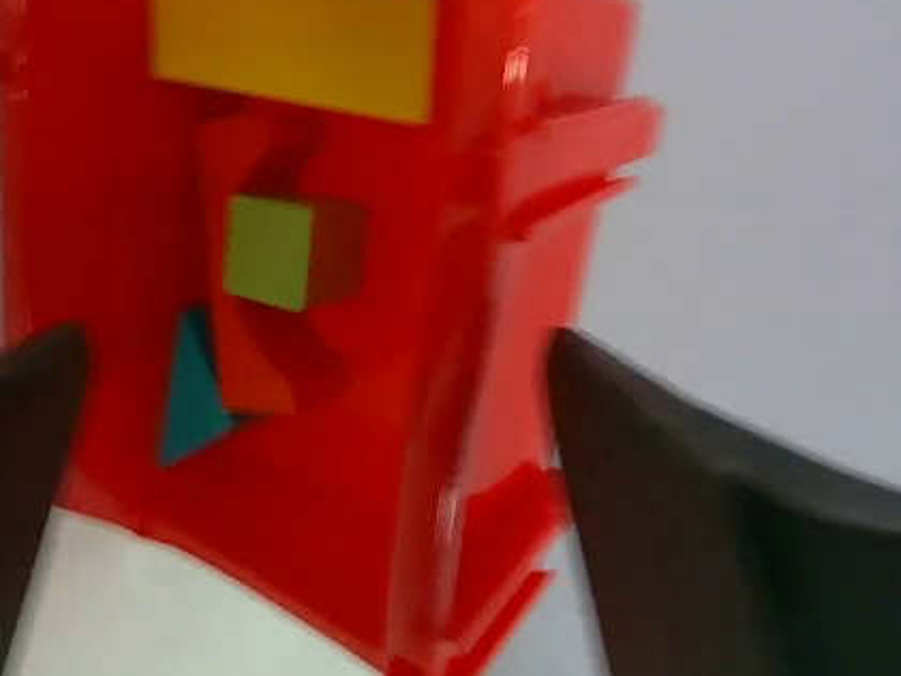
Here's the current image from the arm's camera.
Question: With +z pointing forward from the camera, does the teal wedge have the greater z coordinate compared with the flat yellow bar?
Answer: yes

Question: Which wording, farther from or closer to, turns 'the flat yellow bar is ___ the lens than the teal wedge' into a correct statement?
Answer: closer to

Question: A puck slides from the flat yellow bar horizontally toward the right border of the image. Will it go over the image's central vertical line?
Answer: yes

